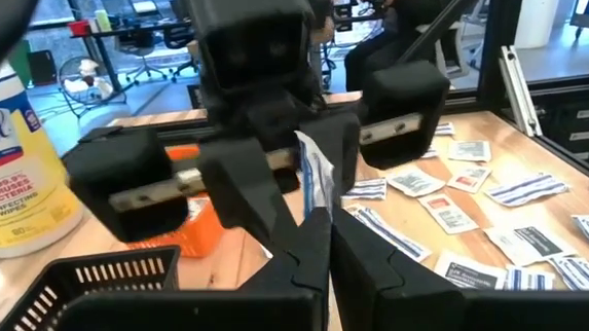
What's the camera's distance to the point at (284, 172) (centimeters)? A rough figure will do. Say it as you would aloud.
seventeen centimetres
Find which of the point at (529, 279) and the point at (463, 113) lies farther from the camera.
the point at (463, 113)
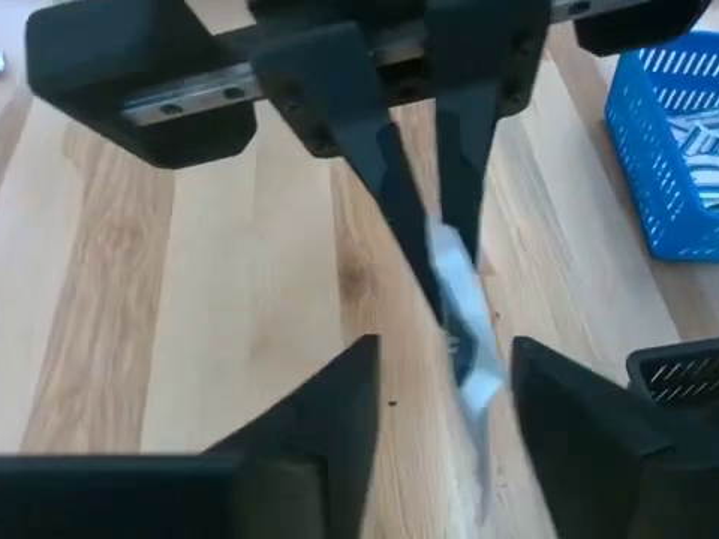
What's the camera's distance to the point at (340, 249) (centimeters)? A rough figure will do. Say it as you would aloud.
twenty-six centimetres
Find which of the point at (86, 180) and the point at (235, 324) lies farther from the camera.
the point at (86, 180)
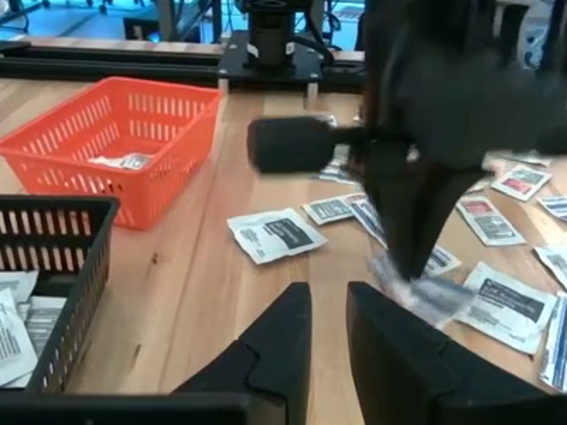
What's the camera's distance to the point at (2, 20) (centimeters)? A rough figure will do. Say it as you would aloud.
three hundred thirty-two centimetres
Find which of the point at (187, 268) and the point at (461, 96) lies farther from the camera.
the point at (187, 268)
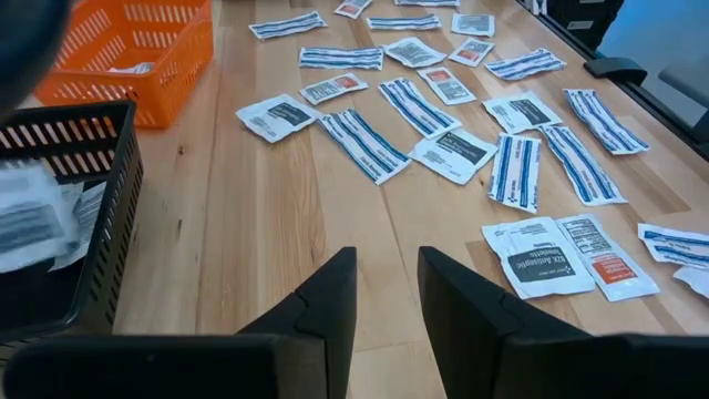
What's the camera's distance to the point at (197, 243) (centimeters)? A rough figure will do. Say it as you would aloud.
twenty-three centimetres
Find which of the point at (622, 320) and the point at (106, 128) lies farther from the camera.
the point at (106, 128)
